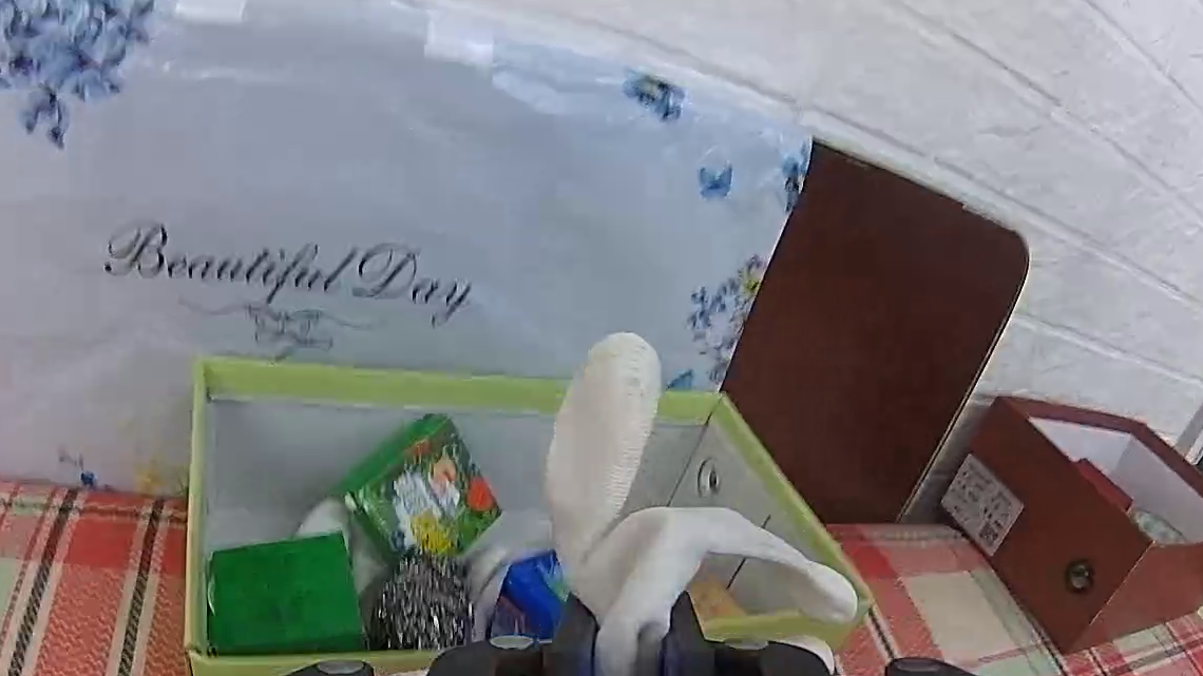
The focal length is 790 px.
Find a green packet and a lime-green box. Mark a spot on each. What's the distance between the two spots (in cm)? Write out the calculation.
Green packet: at (420, 493), depth: about 34.9 cm
Lime-green box: at (280, 430), depth: about 34.1 cm
Offset in the image plane: about 7.3 cm
Depth offset = 34.9 - 34.1 = 0.8 cm
Distance = sqrt(offset in the image plane^2 + depth offset^2) = sqrt(7.3^2 + 0.8^2) = 7.3 cm
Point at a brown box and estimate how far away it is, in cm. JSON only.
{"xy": [1071, 554], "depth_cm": 48.9}
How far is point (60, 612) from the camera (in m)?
0.27
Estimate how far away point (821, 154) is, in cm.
38.5
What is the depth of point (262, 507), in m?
0.36
